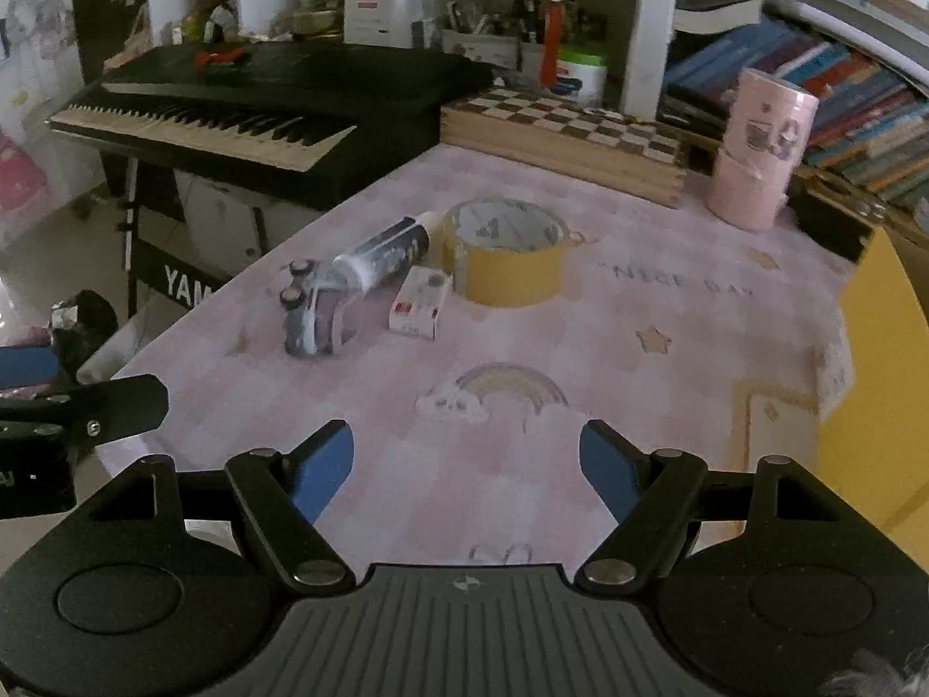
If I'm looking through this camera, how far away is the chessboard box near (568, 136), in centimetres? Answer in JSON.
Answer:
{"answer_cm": 49.8}
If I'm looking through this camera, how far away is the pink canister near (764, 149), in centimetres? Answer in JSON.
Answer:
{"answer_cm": 41.1}
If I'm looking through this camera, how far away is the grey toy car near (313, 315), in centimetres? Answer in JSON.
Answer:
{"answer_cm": 27.6}
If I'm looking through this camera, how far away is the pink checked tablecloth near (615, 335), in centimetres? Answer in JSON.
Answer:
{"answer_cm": 32.9}
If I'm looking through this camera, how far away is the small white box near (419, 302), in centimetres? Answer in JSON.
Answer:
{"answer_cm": 32.0}
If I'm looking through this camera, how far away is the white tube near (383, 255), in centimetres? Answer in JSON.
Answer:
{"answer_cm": 33.6}
